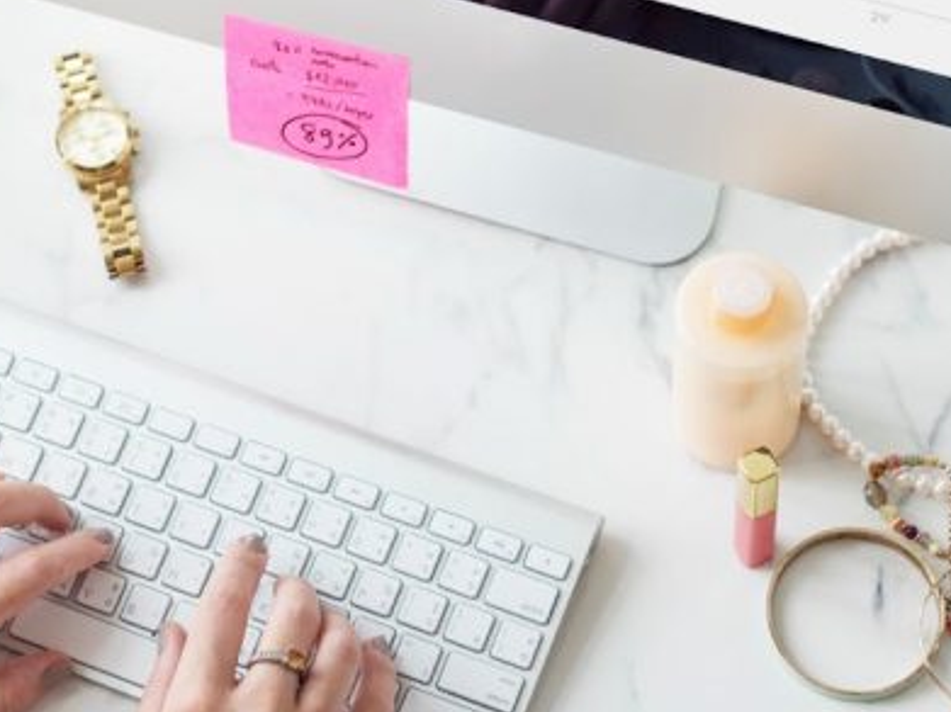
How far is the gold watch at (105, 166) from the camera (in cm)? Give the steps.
Endpoints: (92, 55), (107, 275)
Actual size: about 11.0 cm
Apparent size = sqrt((107 - 92)^2 + (275 - 55)^2) = 221 px
Focal length: about 2570 px
Distance = focal length * actual size / apparent size = 2570 * 11.0 / 221 = 127.9 cm
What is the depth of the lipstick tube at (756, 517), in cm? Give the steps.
Endpoints: (759, 448), (753, 570)
Actual size: about 5.2 cm
Apparent size = sqrt((759 - 753)^2 + (570 - 448)^2) = 122 px
Distance = focal length * actual size / apparent size = 2570 * 5.2 / 122 = 109.5 cm
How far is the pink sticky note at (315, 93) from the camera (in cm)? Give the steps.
Endpoints: (224, 79), (409, 127)
Actual size: about 8.9 cm
Apparent size = sqrt((409 - 224)^2 + (127 - 79)^2) = 191 px
Distance = focal length * actual size / apparent size = 2570 * 8.9 / 191 = 119.8 cm
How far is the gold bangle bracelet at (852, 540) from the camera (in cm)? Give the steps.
Endpoints: (764, 614), (947, 614)
Actual size: about 7.9 cm
Apparent size = 947 - 764 = 183 px
Distance = focal length * actual size / apparent size = 2570 * 7.9 / 183 = 110.9 cm
